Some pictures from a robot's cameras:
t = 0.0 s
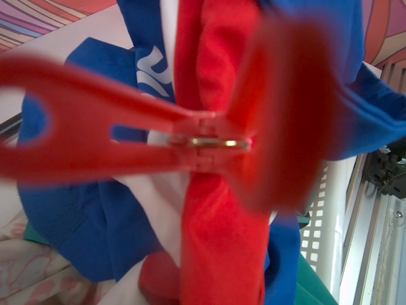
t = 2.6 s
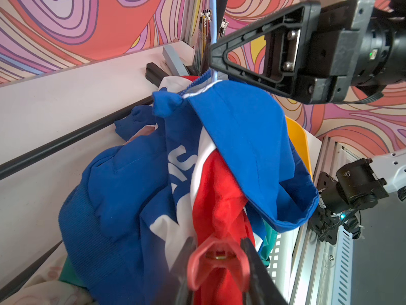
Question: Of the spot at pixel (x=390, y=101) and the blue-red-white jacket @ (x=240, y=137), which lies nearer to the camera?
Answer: blue-red-white jacket @ (x=240, y=137)

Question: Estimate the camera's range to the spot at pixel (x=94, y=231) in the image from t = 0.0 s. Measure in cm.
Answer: 11.8

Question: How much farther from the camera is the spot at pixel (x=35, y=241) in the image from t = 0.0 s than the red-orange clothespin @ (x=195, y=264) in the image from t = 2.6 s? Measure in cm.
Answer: 6.4

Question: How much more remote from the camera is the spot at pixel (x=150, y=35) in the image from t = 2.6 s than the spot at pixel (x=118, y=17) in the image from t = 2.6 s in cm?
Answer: 12.2

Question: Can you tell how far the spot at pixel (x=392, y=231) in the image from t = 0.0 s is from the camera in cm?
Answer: 25.1

